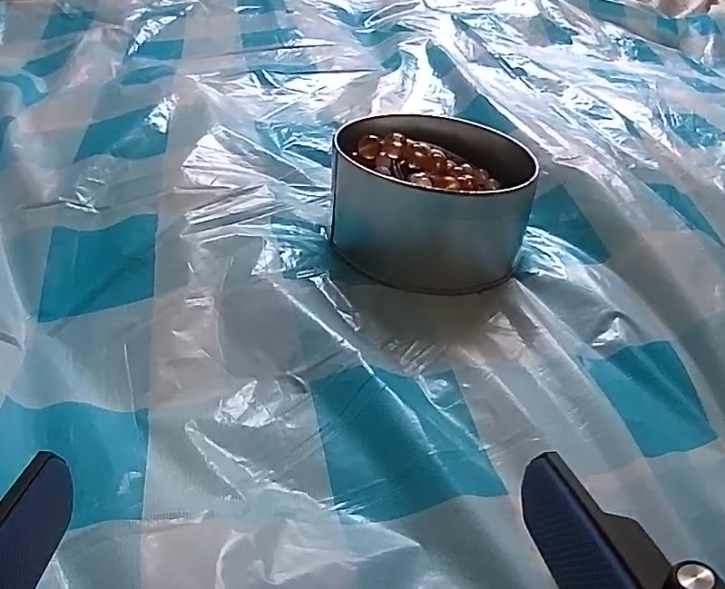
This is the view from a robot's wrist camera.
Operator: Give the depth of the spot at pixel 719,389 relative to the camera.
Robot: Roughly 8.1in from the viewpoint.
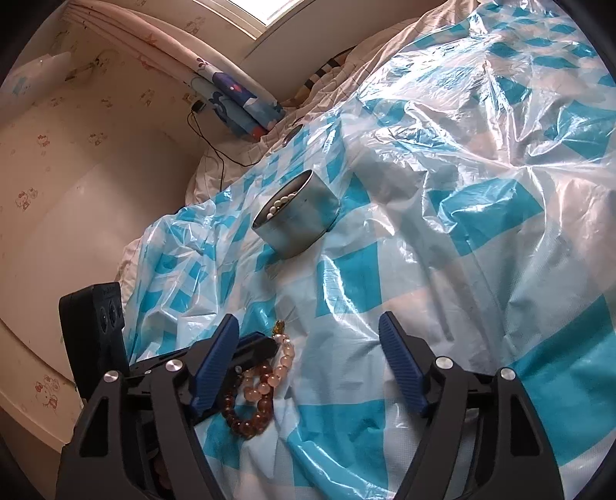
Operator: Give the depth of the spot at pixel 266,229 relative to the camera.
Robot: Roughly 9.5in from the viewpoint.
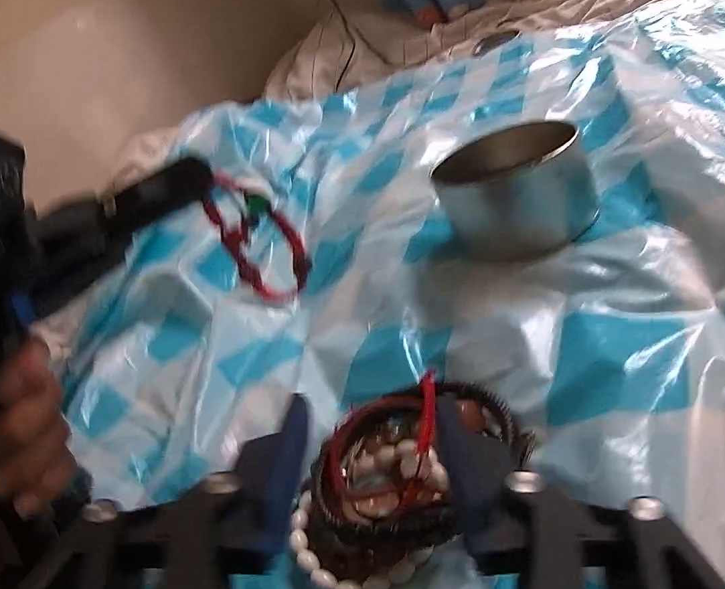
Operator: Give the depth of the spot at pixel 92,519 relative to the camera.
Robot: Roughly 2.5in from the viewpoint.
